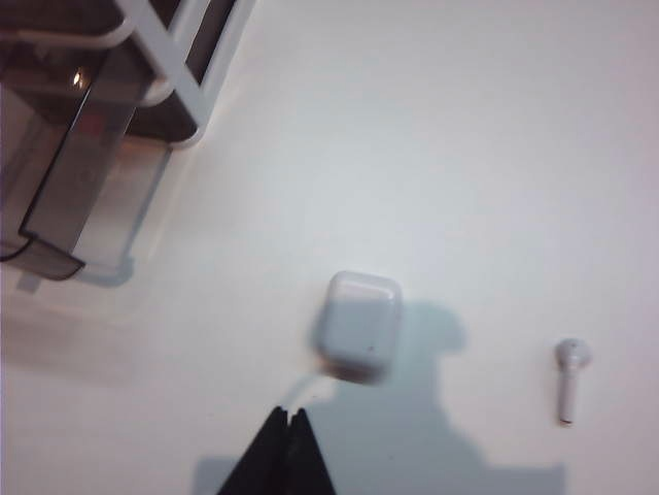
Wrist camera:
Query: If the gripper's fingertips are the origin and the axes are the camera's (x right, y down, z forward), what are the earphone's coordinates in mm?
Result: [136, 36, 161]
